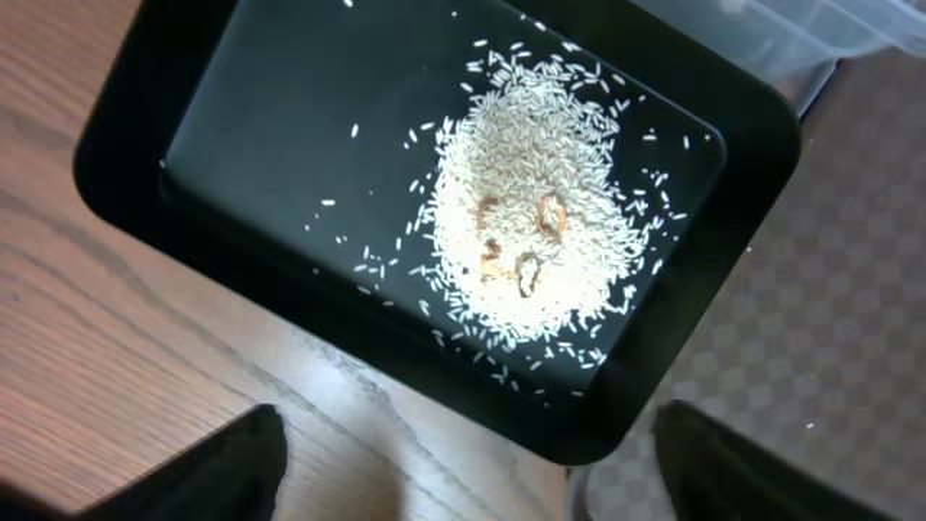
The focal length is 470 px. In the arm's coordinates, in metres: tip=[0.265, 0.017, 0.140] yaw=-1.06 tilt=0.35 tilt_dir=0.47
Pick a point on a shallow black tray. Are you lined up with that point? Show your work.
Shallow black tray: at (252, 258)
Where the gripper would land: (460, 297)
Error right in the picture ~ -0.107 m
Error up in the picture ~ 0.018 m
Picture right, in the arm's axes = (cos(yaw), sin(yaw)) = (cos(-1.06), sin(-1.06)) = (0.489, -0.872)
Picture up, in the arm's axes = (-sin(yaw), cos(yaw)) = (0.872, 0.489)
Move = error right * picture right + error up * picture up = -0.107 * (0.489, -0.872) + 0.018 * (0.872, 0.489) = (-0.037, 0.102) m
New position = tip + move = (0.265, 0.017) + (-0.037, 0.102) = (0.228, 0.119) m
Length of the move = sqrt((-0.037)**2 + 0.102**2) = 0.109 m
Lined up (within 0.02 m)? 0.109 >= 0.02, so no
